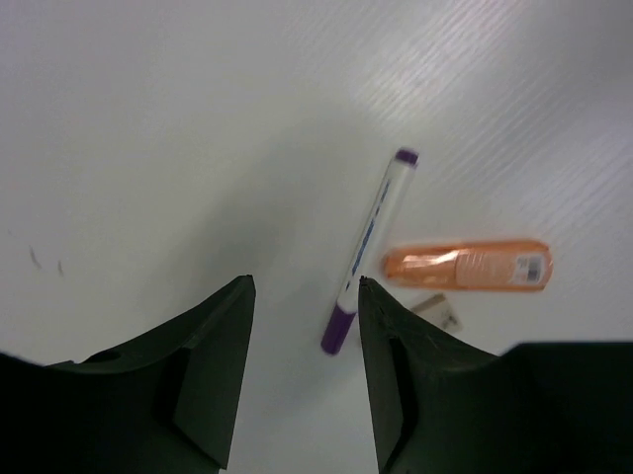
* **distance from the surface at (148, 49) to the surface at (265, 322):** 16.1 centimeters.
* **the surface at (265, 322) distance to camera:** 23.0 centimeters.
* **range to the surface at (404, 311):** 10.5 centimeters.
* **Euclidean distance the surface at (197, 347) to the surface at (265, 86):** 15.1 centimeters.
